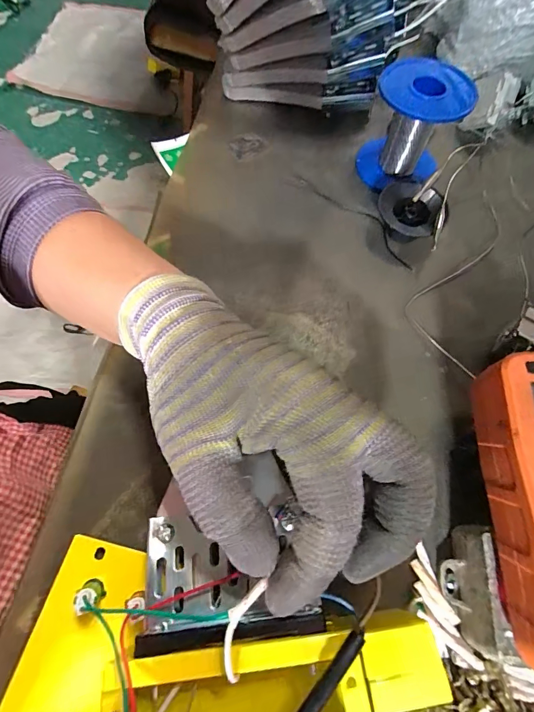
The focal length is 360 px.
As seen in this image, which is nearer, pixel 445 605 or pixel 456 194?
pixel 445 605

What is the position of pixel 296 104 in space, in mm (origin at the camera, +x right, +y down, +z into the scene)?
(26, -221, 320)

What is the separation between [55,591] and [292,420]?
0.482ft

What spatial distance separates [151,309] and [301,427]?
92mm

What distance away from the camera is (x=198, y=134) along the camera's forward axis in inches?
12.11

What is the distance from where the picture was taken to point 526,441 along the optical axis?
152mm

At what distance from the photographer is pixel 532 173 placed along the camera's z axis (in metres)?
0.31

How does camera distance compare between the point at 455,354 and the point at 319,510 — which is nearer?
the point at 319,510

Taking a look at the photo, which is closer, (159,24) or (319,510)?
(319,510)

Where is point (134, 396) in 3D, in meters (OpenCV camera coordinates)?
(-0.080, 0.024, 0.220)

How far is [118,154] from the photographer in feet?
4.36

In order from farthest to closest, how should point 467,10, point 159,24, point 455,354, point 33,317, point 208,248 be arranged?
point 33,317
point 159,24
point 467,10
point 208,248
point 455,354

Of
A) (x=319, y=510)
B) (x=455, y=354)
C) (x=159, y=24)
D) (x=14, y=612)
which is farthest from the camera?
(x=159, y=24)

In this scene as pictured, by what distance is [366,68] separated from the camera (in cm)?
28.9

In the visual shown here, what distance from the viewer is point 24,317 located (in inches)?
40.77

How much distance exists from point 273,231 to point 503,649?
265mm

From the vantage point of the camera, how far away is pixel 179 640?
0.14 metres

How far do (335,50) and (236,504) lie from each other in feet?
1.07

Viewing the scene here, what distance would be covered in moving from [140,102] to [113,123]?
6.20 inches

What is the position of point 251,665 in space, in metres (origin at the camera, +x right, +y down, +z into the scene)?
(-0.006, 0.117, 0.138)

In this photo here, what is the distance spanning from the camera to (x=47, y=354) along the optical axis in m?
1.07

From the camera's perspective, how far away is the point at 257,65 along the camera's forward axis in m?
0.30

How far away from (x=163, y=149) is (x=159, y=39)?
0.77 metres
